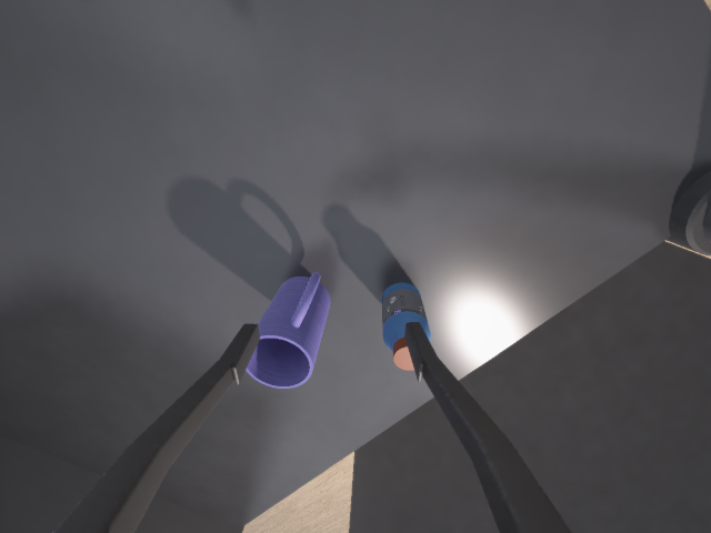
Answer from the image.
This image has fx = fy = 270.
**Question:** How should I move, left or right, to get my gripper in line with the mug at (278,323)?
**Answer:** left

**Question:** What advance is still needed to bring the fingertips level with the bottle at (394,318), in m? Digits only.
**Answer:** 0.09

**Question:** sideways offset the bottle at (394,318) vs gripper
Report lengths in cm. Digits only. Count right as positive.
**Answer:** +6

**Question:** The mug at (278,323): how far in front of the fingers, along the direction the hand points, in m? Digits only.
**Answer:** 0.08

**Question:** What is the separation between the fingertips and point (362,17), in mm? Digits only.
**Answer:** 246

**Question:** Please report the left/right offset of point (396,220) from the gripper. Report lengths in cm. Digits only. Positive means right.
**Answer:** +6

